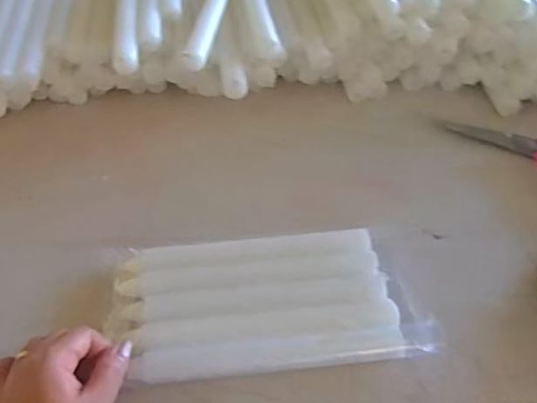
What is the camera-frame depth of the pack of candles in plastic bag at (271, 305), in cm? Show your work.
Opposite edges: (104, 322), (408, 293)
Actual size across the view ≈ 23.3 cm
Size in pixels = √((408 − 104)² + (322 − 293)²) = 305 px
Focal length ≈ 530 px
Depth = focal length × actual size ÷ size in pixels = 530 × 23.3 ÷ 305 = 40.5 cm
